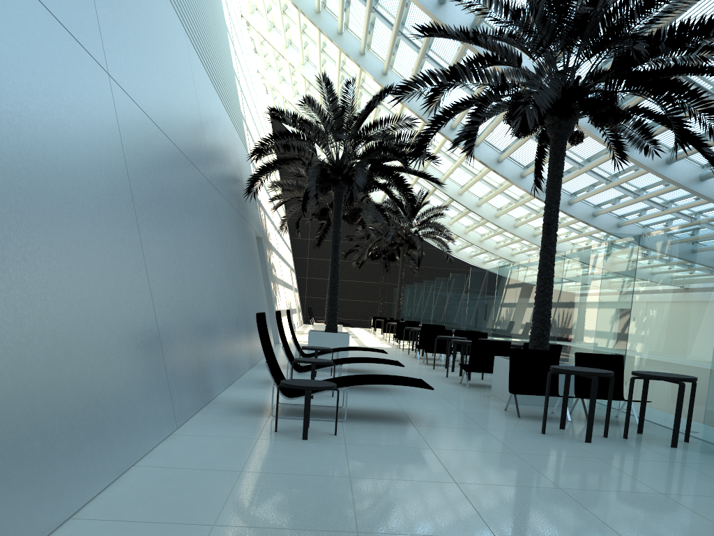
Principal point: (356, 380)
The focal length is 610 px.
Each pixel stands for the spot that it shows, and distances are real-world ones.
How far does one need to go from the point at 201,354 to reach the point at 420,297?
22.2 meters

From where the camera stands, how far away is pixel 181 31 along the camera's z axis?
32.0 ft

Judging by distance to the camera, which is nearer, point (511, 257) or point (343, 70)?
point (343, 70)

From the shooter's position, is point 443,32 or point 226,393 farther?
point 443,32

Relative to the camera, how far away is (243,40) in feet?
80.0

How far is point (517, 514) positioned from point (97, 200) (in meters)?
3.85

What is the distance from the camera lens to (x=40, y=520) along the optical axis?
3.10 meters

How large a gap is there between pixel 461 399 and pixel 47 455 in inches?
272

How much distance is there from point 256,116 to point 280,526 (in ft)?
80.3

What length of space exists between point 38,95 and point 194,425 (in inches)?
126

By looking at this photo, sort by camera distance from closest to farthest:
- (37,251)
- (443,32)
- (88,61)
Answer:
(37,251), (88,61), (443,32)

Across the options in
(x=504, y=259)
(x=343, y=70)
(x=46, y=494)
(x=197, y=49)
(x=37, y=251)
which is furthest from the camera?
(x=504, y=259)

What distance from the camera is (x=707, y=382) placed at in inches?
285

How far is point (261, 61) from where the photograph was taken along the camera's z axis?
31307 millimetres

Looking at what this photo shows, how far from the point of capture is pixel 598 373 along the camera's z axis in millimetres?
6585

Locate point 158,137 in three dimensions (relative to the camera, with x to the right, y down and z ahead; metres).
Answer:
(-2.29, -2.82, 7.02)

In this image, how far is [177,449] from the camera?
5.13 meters

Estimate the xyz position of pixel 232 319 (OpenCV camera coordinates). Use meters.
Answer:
(-2.11, -1.04, 10.33)

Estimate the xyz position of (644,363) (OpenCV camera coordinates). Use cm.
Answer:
(410, -26, 866)

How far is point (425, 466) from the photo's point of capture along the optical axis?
512 cm

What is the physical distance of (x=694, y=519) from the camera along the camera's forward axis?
4185 mm

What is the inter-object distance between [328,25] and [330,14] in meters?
0.41

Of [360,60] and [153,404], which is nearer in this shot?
[153,404]
